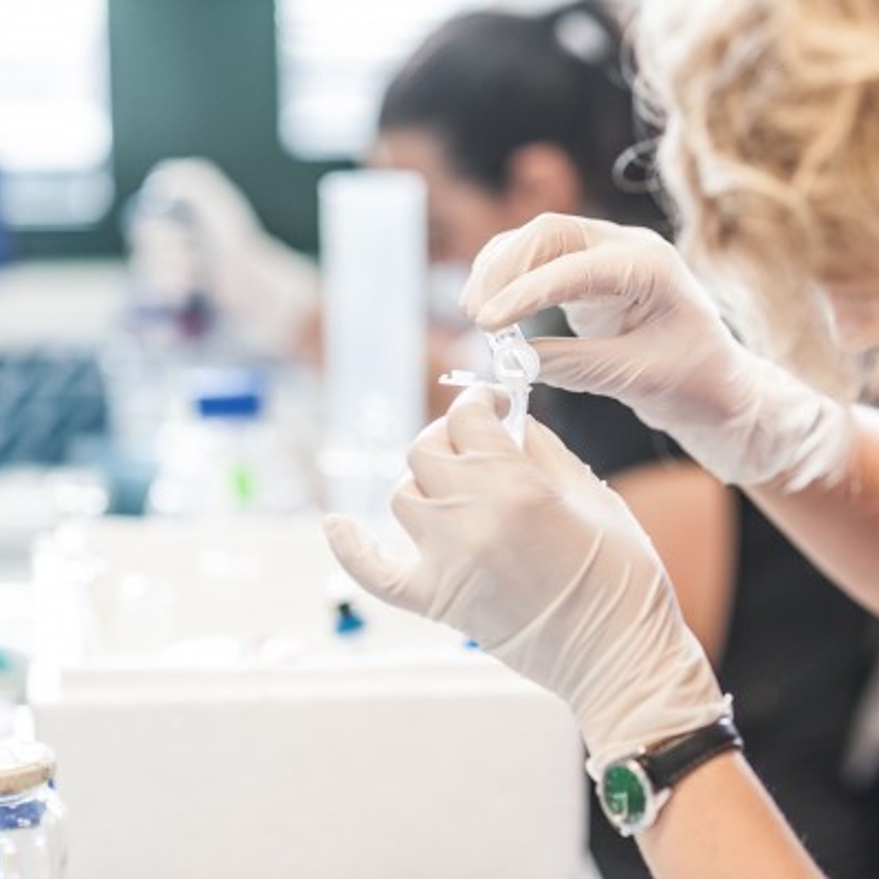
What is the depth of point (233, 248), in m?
2.564
